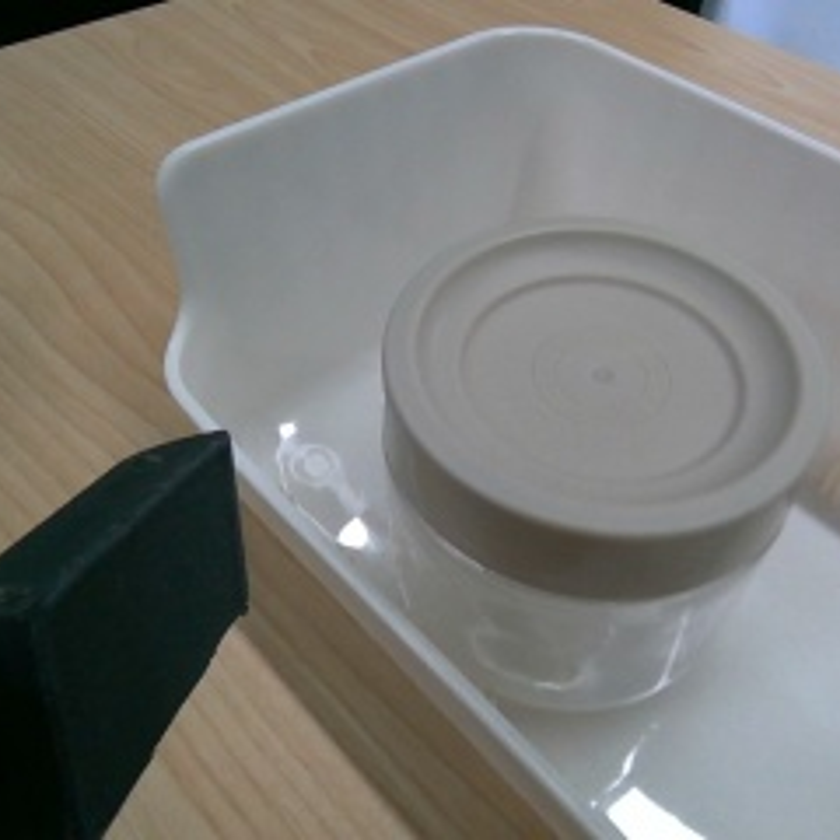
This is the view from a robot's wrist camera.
Checking: how far is the white tray at <834, 733> from my camera right now? Measure in millimetres. 180 millimetres
Looking at the lid at <607, 397>, how wide is it? Measure in millimetres. 72 millimetres
Based on this photo, what's the distance between the white tray at <834, 733> and the lid at <607, 397>? Measure in millimetres. 108 millimetres
Compute the depth of the lid at <607, 397> in camera coordinates. Measure in millimetres. 136 millimetres
